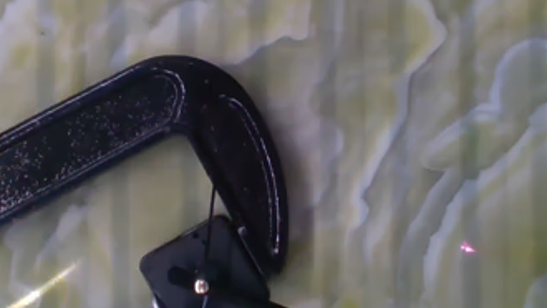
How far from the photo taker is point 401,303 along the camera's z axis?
419 mm

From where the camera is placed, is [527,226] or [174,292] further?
[527,226]

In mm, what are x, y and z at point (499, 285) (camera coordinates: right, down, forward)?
(126, 73, 420)

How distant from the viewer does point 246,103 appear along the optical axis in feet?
1.311

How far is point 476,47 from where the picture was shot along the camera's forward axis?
0.419 m

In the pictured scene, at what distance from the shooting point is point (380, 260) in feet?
1.372

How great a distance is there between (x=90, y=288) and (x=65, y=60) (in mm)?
127

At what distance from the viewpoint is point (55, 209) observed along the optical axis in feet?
1.350

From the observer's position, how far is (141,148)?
39.7cm

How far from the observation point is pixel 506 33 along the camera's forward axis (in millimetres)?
419

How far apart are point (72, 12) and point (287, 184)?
6.00 inches

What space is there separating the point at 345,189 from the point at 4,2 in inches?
8.45

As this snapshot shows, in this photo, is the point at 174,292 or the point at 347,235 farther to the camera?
the point at 347,235

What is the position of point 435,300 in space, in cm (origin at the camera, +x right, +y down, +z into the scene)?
(9.0, 8.2, 41.9)

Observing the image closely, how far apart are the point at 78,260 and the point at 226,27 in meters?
0.153

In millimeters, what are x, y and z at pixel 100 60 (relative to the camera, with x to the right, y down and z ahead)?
(-96, -52, 411)

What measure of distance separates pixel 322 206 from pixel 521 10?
0.155 meters

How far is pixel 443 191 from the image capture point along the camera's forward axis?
419 millimetres

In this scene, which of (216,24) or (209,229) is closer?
(209,229)

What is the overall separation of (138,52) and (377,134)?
0.460 ft

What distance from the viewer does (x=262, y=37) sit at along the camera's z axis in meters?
0.415
